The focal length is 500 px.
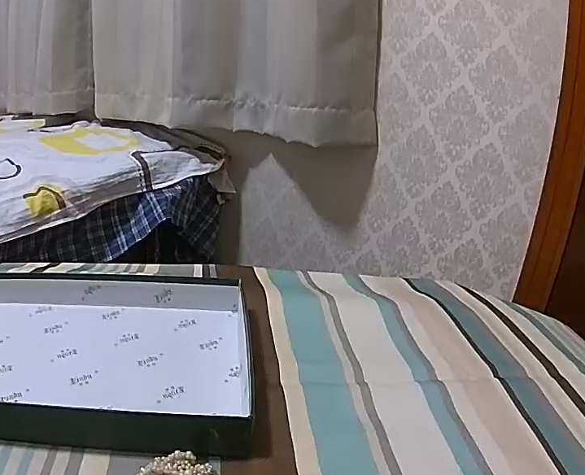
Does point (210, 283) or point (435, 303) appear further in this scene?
point (435, 303)

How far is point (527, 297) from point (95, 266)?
73.9 centimetres

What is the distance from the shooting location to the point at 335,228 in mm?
1081

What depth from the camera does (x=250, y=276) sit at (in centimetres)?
61.7

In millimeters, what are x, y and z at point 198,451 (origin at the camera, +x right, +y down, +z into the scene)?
(-59, 138, 297)

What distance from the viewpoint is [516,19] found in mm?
767

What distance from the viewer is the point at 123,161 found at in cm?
103.4

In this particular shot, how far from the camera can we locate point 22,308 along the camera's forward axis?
17.78 inches

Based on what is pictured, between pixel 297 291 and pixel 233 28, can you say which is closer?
pixel 297 291

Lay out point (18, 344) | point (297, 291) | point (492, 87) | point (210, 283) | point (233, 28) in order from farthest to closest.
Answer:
point (233, 28) > point (492, 87) > point (297, 291) > point (210, 283) > point (18, 344)

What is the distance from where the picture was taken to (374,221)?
102.5 cm

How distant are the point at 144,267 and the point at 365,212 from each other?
0.533 m

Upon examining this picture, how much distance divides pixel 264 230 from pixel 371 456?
89.7cm

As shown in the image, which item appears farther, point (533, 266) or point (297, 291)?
point (533, 266)

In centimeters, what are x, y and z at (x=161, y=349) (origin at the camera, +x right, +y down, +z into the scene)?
(-11.4, 9.6, 41.6)

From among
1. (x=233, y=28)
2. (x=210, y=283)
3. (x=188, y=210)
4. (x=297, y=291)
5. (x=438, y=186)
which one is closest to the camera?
(x=210, y=283)

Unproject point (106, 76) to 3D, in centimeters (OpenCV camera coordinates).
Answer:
(-50.3, -48.4, 131.1)

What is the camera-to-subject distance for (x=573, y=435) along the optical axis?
14.64 inches

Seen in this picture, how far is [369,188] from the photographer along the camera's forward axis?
101.5 centimetres

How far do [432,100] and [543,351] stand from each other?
54.0cm

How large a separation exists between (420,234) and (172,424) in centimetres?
77.0

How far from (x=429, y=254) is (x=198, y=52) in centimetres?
65.1

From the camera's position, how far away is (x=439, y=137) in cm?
90.9
